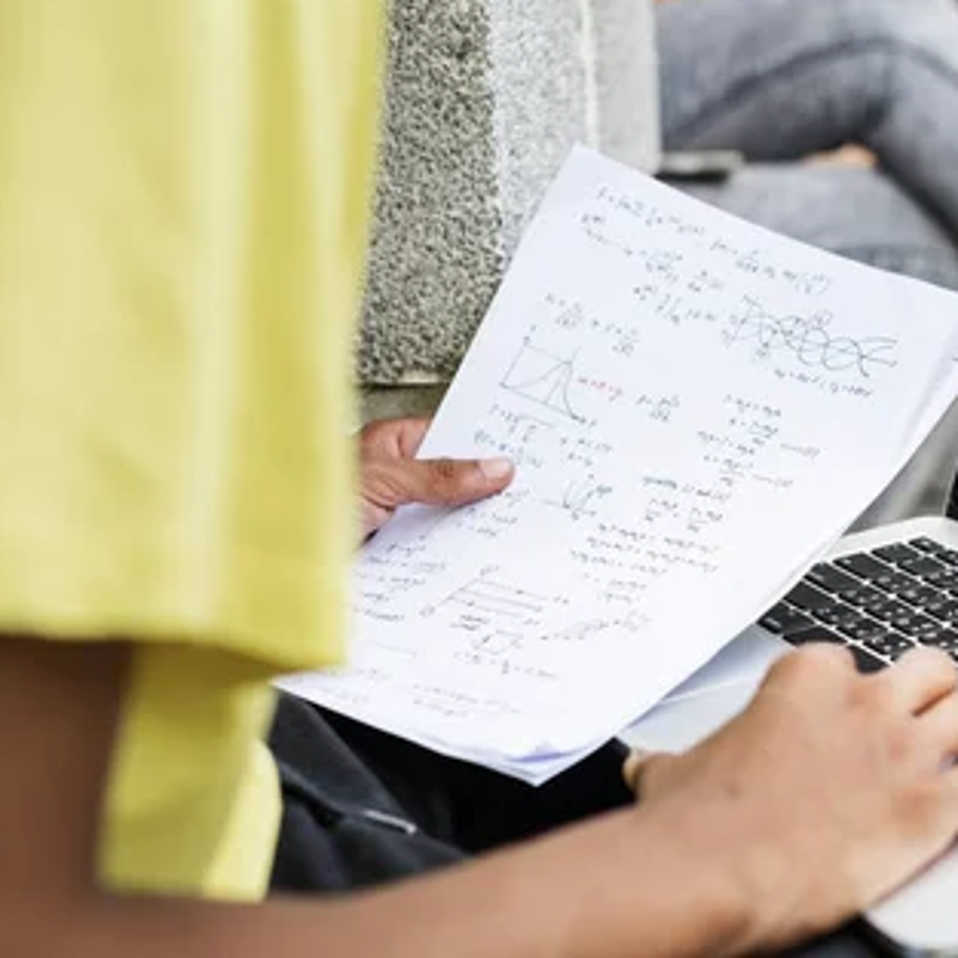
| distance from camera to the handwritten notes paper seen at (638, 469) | 1.3 m |
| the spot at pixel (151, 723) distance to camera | 0.9 m |
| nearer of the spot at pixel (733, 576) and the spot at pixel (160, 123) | the spot at pixel (160, 123) |
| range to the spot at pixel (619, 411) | 1.3 m |
